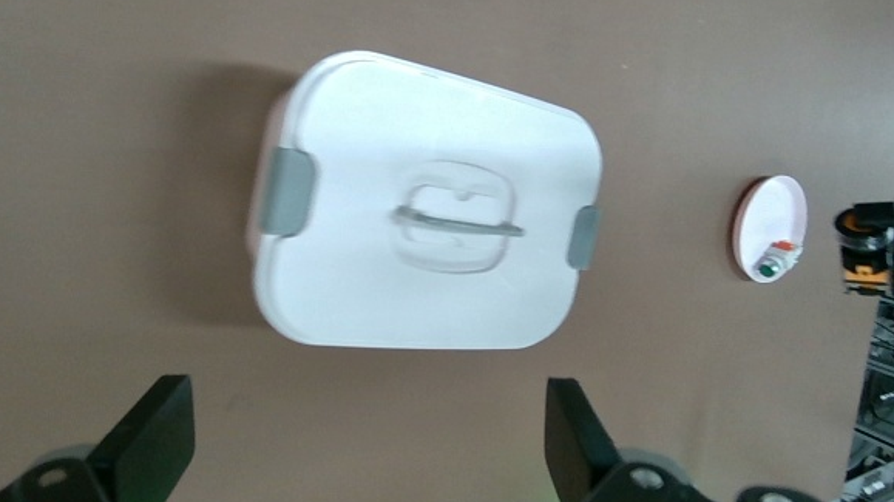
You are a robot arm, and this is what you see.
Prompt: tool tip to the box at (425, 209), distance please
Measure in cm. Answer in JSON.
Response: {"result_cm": 34.8}

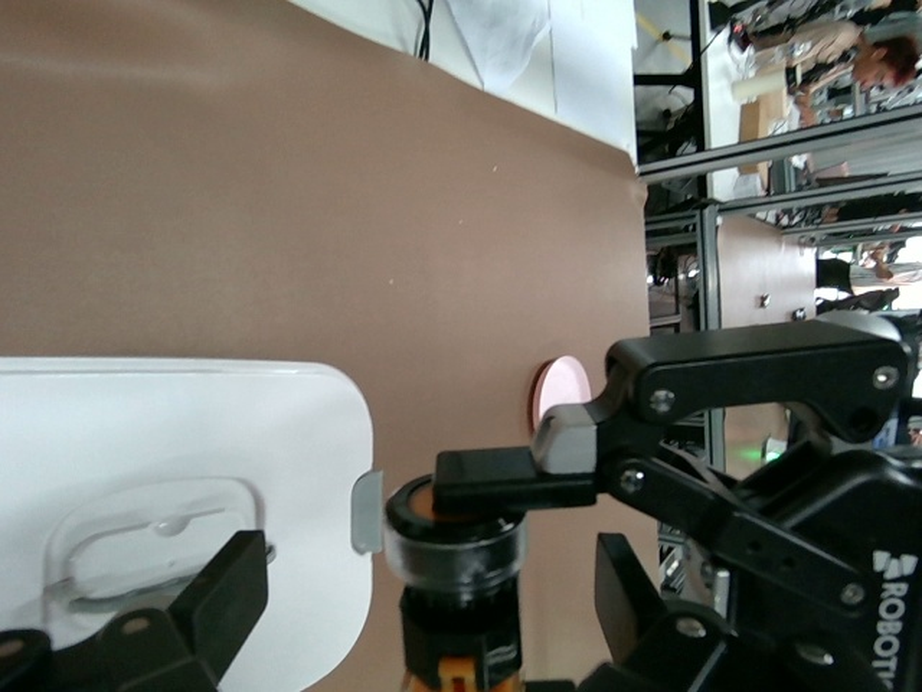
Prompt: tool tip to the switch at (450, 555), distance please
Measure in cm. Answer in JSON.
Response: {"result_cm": 1.3}

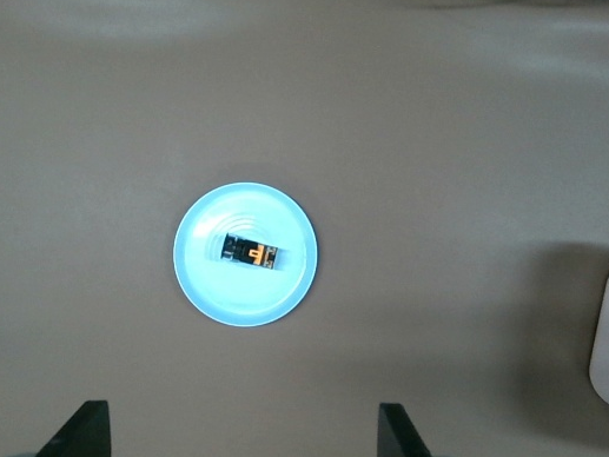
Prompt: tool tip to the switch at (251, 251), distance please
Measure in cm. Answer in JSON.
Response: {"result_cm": 40.9}

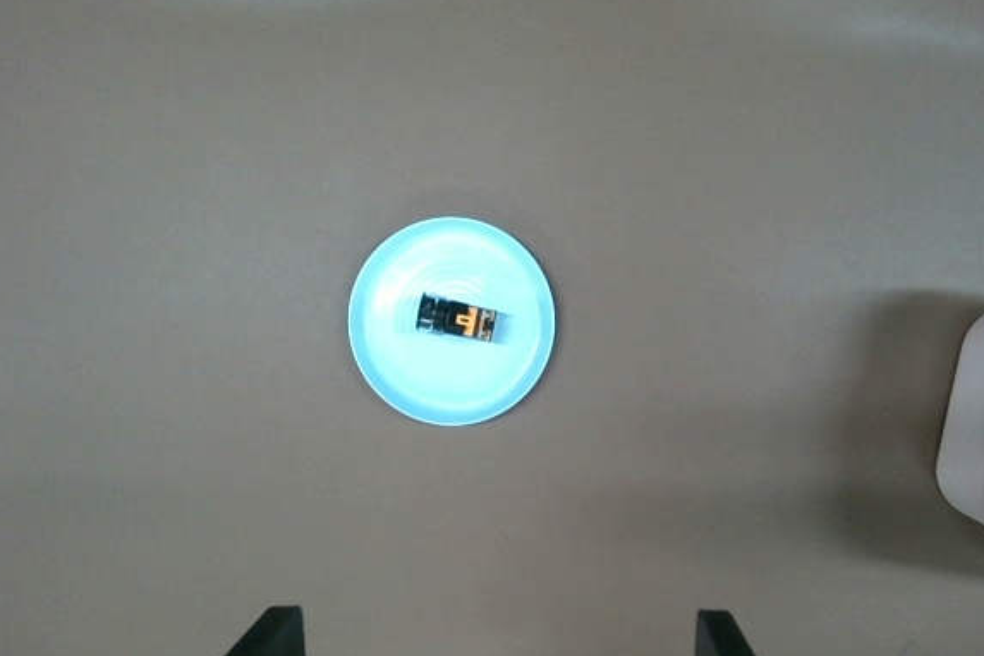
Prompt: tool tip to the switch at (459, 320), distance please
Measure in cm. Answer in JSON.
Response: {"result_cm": 43.4}

